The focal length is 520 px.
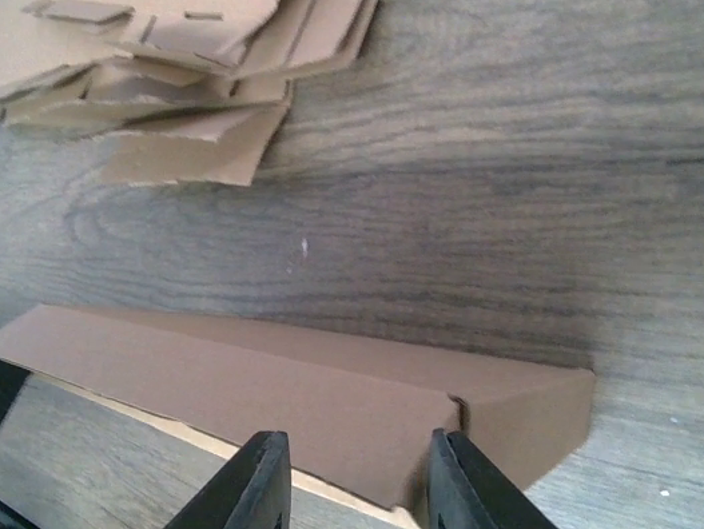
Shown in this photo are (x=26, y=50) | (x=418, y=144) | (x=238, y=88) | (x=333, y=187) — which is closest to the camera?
(x=418, y=144)

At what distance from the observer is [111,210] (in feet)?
1.44

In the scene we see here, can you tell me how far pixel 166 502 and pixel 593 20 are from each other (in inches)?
15.33

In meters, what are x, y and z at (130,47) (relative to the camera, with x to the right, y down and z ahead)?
(-0.158, -0.155, 0.371)

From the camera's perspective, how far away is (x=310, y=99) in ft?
1.05

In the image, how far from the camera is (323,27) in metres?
0.29

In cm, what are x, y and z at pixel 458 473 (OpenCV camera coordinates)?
(1.6, 3.1, 7.5)

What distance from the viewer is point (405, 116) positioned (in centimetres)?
28.1

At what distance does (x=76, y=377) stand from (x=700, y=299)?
224 millimetres

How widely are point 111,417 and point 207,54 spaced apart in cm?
28.7

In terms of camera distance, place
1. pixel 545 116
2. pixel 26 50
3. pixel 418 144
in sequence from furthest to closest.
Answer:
1. pixel 26 50
2. pixel 418 144
3. pixel 545 116

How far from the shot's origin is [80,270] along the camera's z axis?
0.46 meters

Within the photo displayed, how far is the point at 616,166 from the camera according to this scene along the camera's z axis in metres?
0.22

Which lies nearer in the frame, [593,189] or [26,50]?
[593,189]

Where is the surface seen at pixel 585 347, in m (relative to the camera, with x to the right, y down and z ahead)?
(0.099, 0.035, 0.219)

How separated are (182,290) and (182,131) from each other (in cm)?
12.0

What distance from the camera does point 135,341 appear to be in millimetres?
176

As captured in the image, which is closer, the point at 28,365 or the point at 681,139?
the point at 28,365

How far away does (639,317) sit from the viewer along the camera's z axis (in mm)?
209

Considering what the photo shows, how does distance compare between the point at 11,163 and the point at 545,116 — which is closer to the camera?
the point at 545,116

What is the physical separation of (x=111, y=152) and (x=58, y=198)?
9.5cm

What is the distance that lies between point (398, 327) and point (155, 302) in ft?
0.69

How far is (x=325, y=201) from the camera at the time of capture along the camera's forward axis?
1.007 feet
